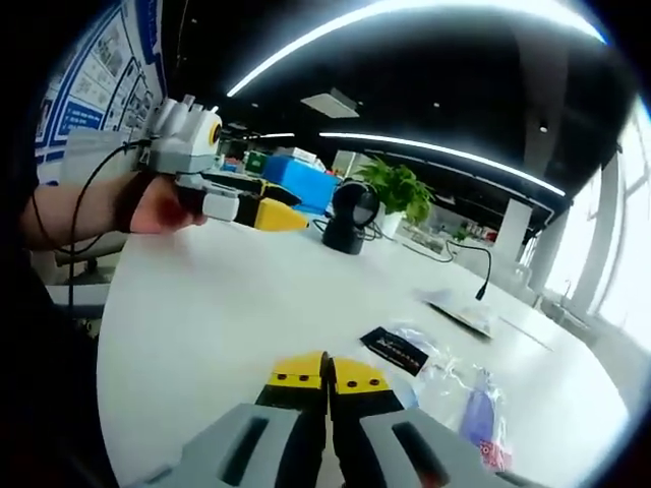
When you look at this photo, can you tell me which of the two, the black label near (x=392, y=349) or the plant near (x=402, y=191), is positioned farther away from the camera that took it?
plant
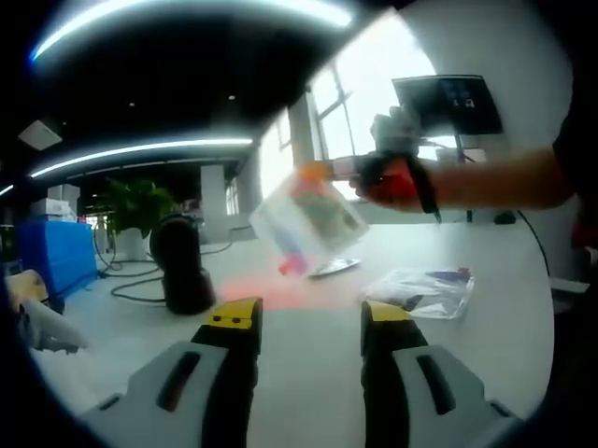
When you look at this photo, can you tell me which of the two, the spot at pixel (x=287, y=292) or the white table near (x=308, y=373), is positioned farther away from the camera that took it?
spot at pixel (x=287, y=292)
